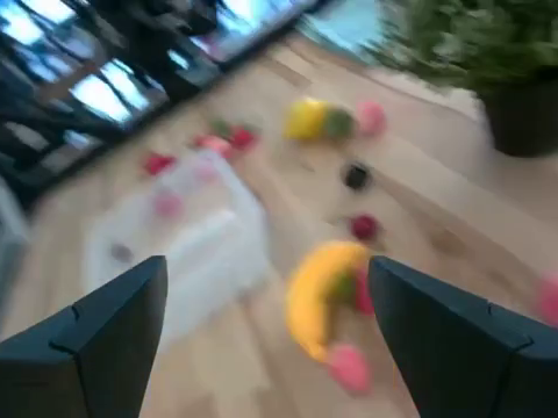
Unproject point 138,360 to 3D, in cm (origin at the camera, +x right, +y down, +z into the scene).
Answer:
(-3.1, 3.3, 7.9)

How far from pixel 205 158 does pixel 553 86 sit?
35.4 centimetres

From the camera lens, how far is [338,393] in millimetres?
249

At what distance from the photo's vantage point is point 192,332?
1.093ft

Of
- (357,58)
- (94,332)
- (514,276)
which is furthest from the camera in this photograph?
(357,58)

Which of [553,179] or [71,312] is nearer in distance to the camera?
[71,312]

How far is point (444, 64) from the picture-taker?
0.830 feet

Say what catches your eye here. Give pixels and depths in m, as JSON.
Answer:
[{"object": "banana", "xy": [321, 296], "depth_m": 0.286}]

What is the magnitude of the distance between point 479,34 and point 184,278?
12.55 inches

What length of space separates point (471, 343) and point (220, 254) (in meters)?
0.330

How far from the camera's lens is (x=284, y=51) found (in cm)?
67.3

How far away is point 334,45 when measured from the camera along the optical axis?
0.590m

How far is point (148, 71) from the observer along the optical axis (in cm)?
66.9

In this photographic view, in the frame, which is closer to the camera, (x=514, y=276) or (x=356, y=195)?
(x=514, y=276)

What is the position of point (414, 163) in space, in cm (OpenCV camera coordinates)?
(12.4, -4.3, 36.3)

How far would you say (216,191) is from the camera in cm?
46.8

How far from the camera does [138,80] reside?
0.684 m

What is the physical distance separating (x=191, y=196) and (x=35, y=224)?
36.6 cm
